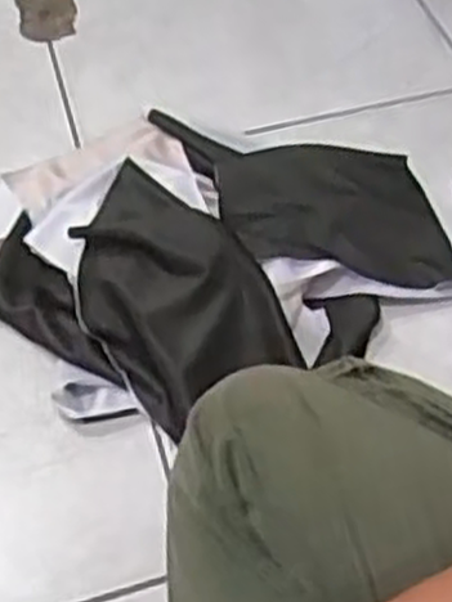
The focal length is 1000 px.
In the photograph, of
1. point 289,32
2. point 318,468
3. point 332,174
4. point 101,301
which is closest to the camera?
point 318,468

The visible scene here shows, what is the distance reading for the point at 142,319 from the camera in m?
0.74

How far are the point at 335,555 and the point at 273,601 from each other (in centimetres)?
4.0

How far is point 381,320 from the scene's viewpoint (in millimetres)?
779

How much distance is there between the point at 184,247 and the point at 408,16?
0.45 meters

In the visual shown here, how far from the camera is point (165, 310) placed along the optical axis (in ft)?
2.42

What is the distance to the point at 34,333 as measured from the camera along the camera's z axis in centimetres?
77.7

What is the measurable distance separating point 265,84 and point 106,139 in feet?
0.58

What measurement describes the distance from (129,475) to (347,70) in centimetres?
50.0

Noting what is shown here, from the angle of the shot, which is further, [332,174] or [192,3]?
[192,3]

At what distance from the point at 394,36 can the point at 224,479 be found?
630 mm

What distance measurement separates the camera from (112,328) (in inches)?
29.31

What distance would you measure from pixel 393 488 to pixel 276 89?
524 mm

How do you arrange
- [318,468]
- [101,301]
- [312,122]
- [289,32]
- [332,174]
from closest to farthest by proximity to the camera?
[318,468], [101,301], [332,174], [312,122], [289,32]

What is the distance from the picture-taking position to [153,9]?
3.452 feet

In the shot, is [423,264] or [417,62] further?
[417,62]

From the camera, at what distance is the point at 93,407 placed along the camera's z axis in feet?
2.42

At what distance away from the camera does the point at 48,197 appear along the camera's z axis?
855mm

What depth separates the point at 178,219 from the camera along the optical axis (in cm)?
76.6

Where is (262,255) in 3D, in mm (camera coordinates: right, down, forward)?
(28, -35, 767)

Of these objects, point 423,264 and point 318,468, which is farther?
point 423,264

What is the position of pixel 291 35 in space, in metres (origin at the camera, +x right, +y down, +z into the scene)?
(0.069, -0.281, 1.040)

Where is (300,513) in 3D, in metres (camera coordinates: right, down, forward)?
(0.040, 0.114, 0.543)
